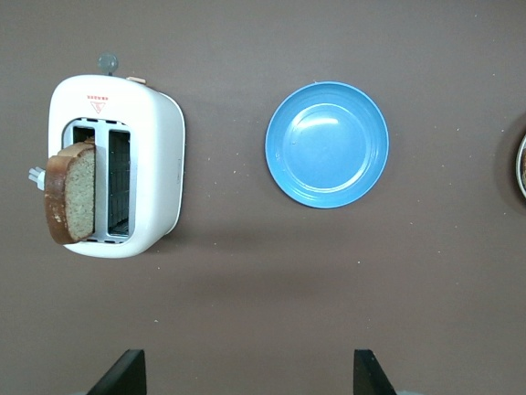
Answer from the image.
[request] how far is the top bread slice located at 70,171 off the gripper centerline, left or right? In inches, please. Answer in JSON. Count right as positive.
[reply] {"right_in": -7.9}
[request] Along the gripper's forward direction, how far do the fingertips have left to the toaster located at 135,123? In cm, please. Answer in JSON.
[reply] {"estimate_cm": 26.6}
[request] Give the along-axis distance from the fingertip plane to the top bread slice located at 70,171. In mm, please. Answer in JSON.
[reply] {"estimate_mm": 210}
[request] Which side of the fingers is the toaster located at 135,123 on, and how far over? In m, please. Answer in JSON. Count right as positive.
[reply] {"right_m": -0.153}
